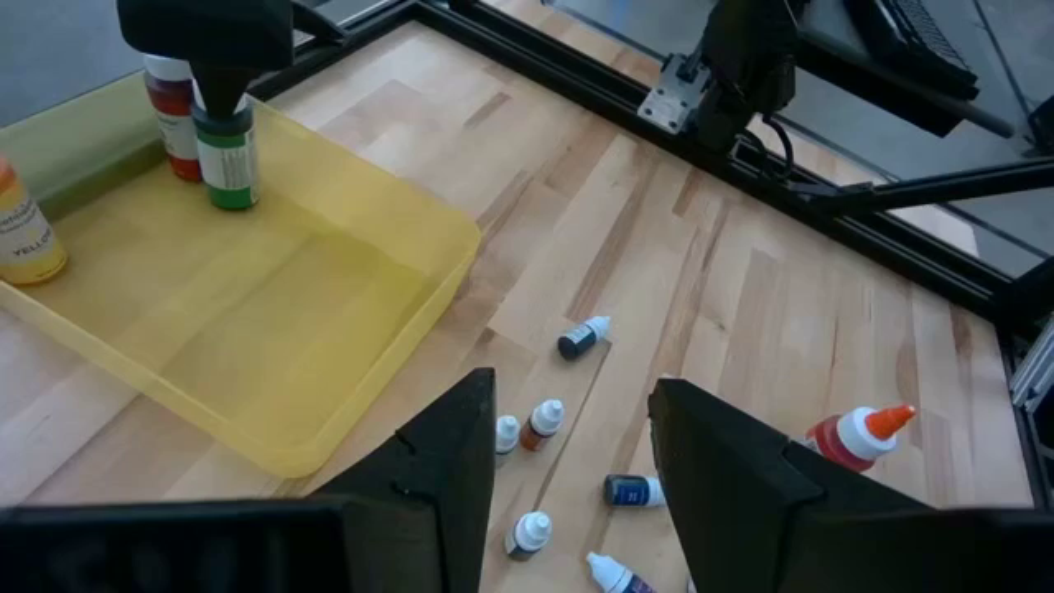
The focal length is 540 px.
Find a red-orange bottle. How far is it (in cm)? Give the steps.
Pixel: (853, 437)
Edge pixels: (855, 410), (870, 464)
Size in the image = sqrt((870 - 855)**2 + (464 - 410)**2) = 56 px
Real size ~ 3.0 cm
Depth = focal length * real size / size in the image = 540 * 3.0 / 56 = 28.9 cm
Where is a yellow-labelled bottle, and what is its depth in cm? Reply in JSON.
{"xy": [30, 247], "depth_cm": 29.6}
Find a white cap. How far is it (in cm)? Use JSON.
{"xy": [547, 417], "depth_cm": 31.3}
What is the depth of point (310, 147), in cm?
36.4
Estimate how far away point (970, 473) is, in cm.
42.9
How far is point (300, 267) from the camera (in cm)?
37.1
